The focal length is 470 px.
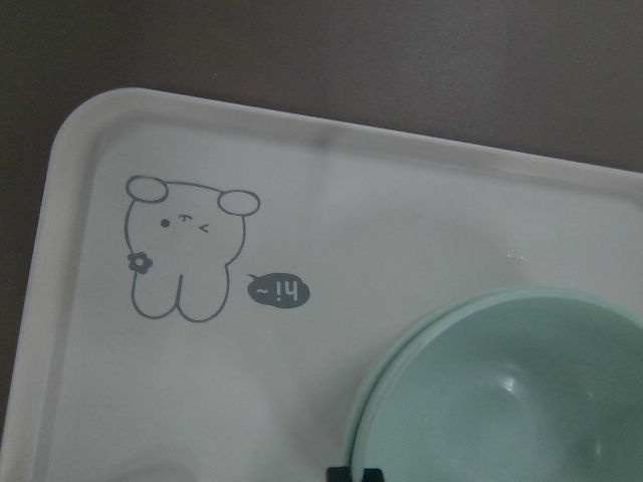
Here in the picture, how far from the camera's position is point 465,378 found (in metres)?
0.202

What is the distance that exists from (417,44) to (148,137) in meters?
0.137

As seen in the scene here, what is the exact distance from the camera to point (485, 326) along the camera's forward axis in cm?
18.8

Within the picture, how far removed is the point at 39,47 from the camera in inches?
8.26

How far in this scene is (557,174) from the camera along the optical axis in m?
0.234

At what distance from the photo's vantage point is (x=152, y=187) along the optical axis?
0.692 ft

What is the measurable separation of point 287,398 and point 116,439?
76 mm

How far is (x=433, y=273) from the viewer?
0.735ft

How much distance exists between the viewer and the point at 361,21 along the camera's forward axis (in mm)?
229

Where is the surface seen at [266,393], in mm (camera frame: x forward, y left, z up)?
(212, 25, -68)

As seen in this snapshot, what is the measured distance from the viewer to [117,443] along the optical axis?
202 mm

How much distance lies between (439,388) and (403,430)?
2.3 centimetres

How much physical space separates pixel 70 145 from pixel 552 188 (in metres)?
0.226

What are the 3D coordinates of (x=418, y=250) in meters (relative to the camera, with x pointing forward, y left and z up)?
(0.224, -0.046, -0.003)

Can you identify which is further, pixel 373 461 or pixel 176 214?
pixel 176 214

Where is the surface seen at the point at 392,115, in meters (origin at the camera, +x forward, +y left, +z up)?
(0.228, -0.034, 0.062)

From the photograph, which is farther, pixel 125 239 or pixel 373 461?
pixel 125 239

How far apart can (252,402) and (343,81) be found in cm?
15.6

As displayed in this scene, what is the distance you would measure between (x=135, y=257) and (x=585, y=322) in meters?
0.190

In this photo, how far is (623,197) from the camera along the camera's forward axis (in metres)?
0.238
